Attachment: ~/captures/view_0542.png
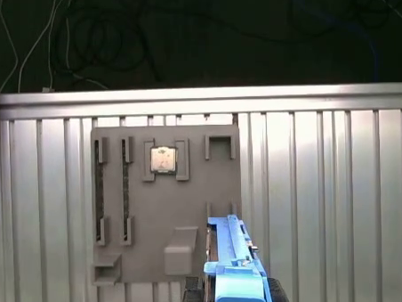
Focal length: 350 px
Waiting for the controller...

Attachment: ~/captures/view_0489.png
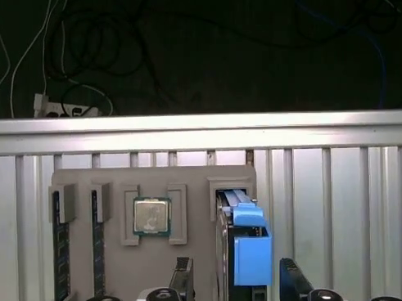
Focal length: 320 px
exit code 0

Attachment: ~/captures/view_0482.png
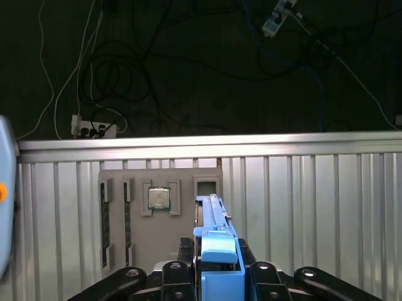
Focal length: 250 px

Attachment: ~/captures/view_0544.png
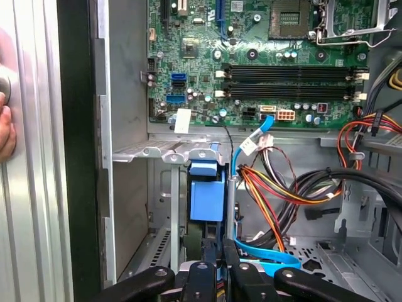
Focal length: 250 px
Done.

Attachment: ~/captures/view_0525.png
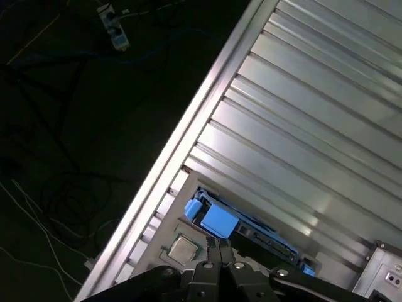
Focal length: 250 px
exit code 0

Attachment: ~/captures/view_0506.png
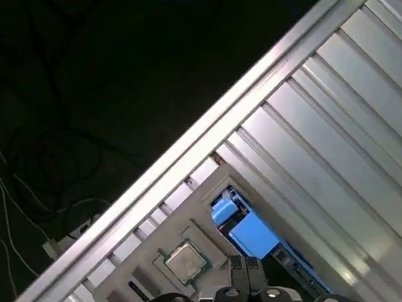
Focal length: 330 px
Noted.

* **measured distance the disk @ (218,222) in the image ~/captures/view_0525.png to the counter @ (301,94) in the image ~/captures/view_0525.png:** 10.2 inches
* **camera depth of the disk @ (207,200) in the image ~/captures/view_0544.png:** 6.4 inches
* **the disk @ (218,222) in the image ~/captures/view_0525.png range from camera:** 8.2 inches
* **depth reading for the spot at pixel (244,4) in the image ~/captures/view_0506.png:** 47.0 inches
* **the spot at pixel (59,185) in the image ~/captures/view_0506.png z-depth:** 48.6 inches
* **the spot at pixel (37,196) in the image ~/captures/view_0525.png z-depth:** 47.1 inches
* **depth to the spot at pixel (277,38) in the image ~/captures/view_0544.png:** 10.8 inches
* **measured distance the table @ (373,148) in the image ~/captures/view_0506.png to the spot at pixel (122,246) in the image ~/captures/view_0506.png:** 11.8 inches
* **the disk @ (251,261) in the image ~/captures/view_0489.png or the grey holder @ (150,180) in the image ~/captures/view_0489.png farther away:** the grey holder
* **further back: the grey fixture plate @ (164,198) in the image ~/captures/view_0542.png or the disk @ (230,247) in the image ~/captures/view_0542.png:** the grey fixture plate
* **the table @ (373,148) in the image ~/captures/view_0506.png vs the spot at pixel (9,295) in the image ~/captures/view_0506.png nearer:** the table @ (373,148) in the image ~/captures/view_0506.png
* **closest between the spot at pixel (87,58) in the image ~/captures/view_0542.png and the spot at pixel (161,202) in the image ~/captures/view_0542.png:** the spot at pixel (161,202) in the image ~/captures/view_0542.png
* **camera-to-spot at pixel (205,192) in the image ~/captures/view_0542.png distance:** 19.1 inches
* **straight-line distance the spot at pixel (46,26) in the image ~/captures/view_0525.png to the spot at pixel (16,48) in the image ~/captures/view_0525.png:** 7.2 inches
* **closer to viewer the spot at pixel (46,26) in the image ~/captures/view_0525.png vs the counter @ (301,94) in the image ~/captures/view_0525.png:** the counter @ (301,94) in the image ~/captures/view_0525.png
